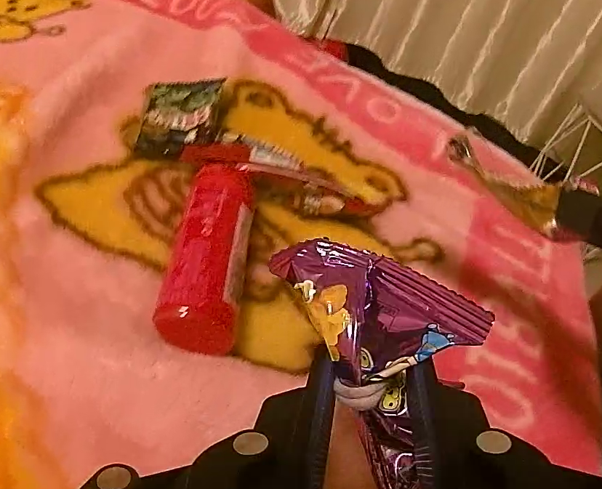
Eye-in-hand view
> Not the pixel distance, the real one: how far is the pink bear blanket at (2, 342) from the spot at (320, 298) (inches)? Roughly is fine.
Around 5 in
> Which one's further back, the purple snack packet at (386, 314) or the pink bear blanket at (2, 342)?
The pink bear blanket
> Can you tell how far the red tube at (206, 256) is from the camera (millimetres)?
Around 181 mm
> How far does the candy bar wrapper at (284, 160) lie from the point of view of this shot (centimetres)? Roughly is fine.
Around 24 cm
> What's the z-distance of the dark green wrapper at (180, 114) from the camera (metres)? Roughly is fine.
Around 0.27 m
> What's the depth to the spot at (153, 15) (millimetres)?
Around 371 mm
